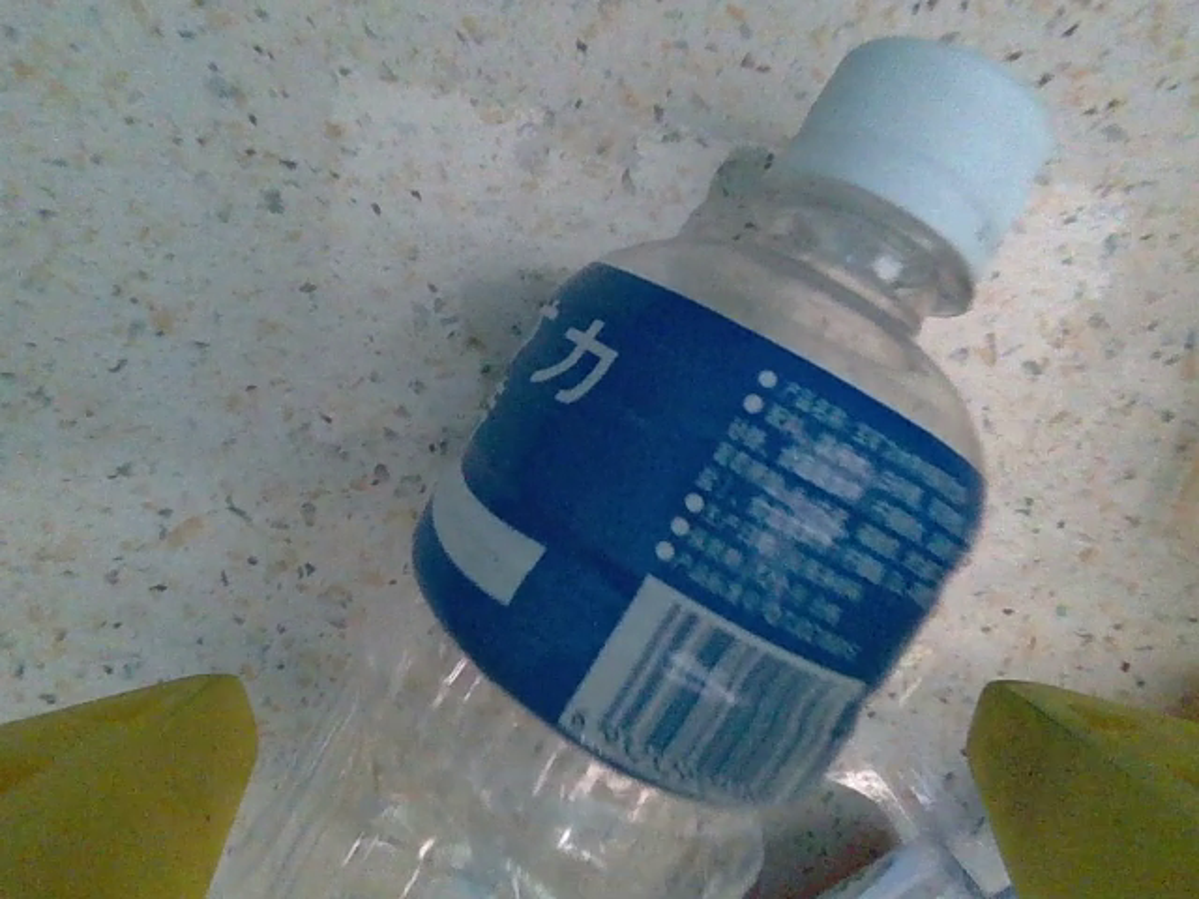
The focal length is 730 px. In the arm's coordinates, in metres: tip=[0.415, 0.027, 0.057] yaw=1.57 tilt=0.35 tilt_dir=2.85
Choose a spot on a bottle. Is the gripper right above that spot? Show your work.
Bottle: at (709, 506)
Spot straight below the gripper: (609, 716)
Gap right in the picture ≈ 0.009 m
Gap up in the picture ≈ 0.032 m
Picture right, in the arm's axes = (cos(yaw), sin(yaw)) = (cos(1.57), sin(1.57)) = (0.001, 1.000)
Picture up, in the arm's axes = (-sin(yaw), cos(yaw)) = (-1.000, 0.001)
Move = gap right × picture right + gap up × picture up = 0.009 × (0.001, 1.000) + 0.032 × (-1.000, 0.001) = (-0.032, 0.009) m
Target = tip + move = (0.415, 0.027) + (-0.032, 0.009) = (0.383, 0.036) m
Length of the move = √((-0.032)² + 0.009²) = 0.033 m
Lined up (within 0.02 m)? 0.033 ≥ 0.02, so no
